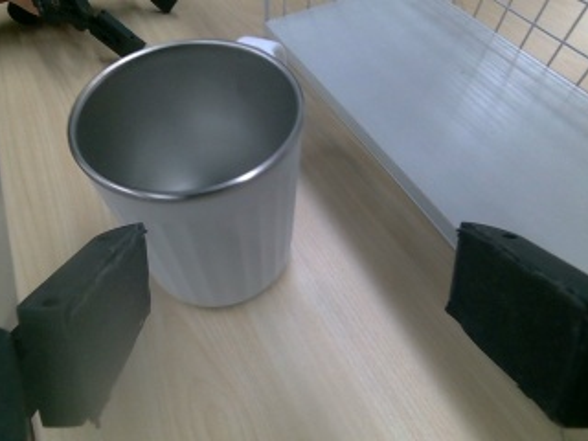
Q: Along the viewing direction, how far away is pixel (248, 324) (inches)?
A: 8.0 in, roughly.
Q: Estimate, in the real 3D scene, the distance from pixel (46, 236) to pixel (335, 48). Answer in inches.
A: It comes to 9.7 in.
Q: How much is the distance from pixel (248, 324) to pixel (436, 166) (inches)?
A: Roughly 5.7 in.
